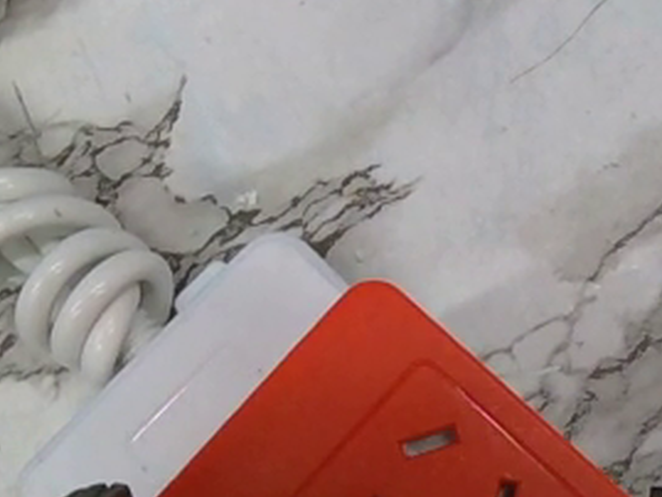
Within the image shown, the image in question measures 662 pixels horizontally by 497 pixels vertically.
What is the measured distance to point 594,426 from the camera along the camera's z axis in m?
0.212

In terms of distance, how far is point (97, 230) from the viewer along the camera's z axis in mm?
223

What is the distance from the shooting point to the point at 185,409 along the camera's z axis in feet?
0.637

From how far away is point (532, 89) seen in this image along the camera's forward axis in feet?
0.738

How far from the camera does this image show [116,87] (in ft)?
0.782

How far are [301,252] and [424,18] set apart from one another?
68 mm

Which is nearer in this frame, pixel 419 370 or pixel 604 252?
pixel 419 370

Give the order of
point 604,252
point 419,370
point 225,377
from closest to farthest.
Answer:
point 419,370
point 225,377
point 604,252

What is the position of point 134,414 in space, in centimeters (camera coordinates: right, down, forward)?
(-3.9, 3.4, 19.6)

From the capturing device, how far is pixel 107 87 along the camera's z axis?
0.239 metres

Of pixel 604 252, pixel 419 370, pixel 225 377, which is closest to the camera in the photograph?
pixel 419 370

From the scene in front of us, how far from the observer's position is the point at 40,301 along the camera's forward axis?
21.7cm

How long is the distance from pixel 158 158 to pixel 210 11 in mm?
36

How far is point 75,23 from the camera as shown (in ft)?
0.794

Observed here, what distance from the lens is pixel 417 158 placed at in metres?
0.226

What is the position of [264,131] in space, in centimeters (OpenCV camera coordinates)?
(-1.5, -2.6, 23.2)

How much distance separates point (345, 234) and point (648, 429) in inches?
3.24

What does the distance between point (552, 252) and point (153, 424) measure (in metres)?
0.096

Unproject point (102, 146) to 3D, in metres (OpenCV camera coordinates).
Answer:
(-0.053, -0.023, 0.237)

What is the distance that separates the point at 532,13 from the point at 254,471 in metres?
0.140

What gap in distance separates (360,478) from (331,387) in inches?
0.52

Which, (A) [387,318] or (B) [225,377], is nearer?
(A) [387,318]

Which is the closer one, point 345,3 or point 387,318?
point 387,318
